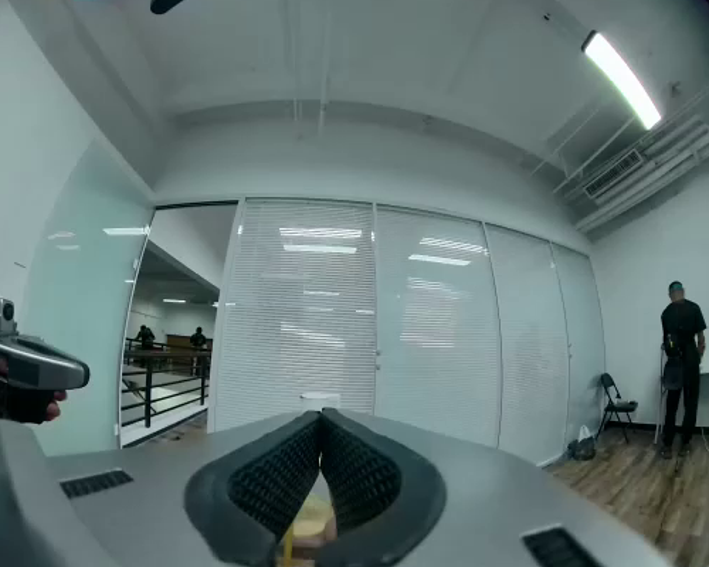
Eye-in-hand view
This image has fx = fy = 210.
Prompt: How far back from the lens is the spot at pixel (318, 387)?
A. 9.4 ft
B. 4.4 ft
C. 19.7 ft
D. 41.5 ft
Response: B. 4.4 ft

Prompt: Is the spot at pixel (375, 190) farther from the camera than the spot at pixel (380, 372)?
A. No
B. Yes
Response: B. Yes

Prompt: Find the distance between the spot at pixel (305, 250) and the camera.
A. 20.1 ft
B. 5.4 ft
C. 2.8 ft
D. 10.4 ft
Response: B. 5.4 ft

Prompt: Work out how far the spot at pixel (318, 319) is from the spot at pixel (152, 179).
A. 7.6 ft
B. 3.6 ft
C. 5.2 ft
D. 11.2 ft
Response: A. 7.6 ft

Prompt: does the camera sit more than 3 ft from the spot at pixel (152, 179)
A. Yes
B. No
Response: A. Yes

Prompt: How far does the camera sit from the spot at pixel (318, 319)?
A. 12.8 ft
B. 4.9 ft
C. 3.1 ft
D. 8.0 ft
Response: B. 4.9 ft

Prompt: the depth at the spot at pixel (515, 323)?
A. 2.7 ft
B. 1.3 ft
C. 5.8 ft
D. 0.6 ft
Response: C. 5.8 ft

